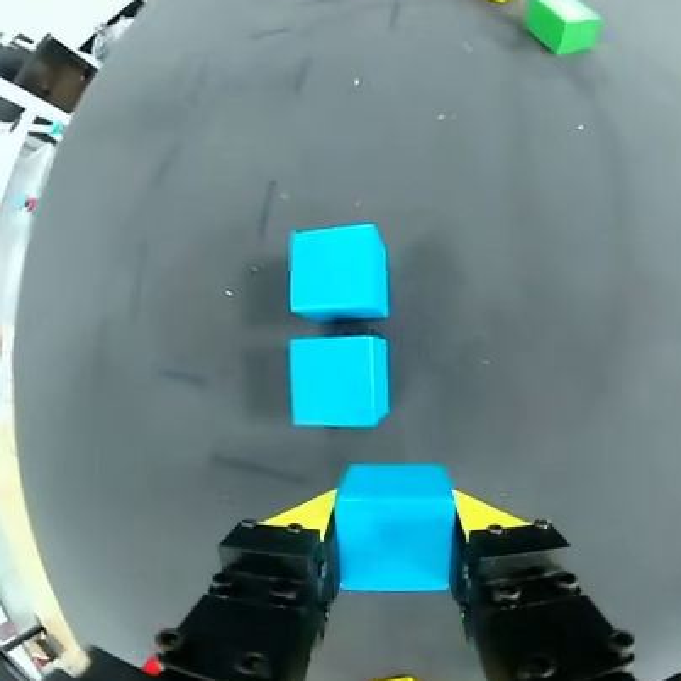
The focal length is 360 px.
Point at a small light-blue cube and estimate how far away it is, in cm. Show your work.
Location: (337, 373)
Edge pixels: (339, 337), (339, 426)
Size in pixels = 426 − 337 = 89 px
Physical size ≈ 3.0 cm
Distance = focal length × physical size ÷ size in pixels = 360 × 3.0 ÷ 89 = 12.1 cm
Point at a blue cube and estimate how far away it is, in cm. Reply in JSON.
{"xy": [337, 263], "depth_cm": 11.9}
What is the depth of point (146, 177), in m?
0.164
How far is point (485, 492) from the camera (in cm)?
14.3
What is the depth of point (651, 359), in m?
0.133
